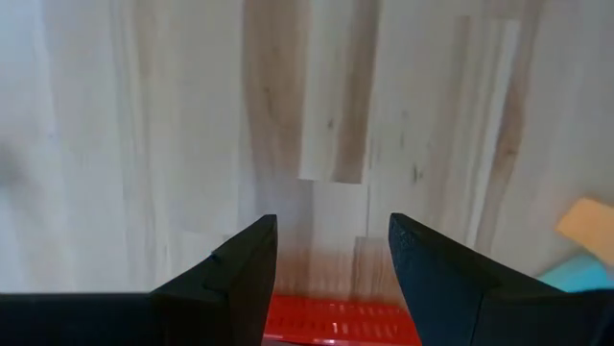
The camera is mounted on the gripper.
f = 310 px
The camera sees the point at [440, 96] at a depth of 21 cm.
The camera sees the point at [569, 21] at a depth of 19 cm.
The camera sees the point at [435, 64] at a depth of 20 cm.
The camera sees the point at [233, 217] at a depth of 23 cm.
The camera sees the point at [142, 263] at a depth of 25 cm.
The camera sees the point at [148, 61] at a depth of 21 cm.
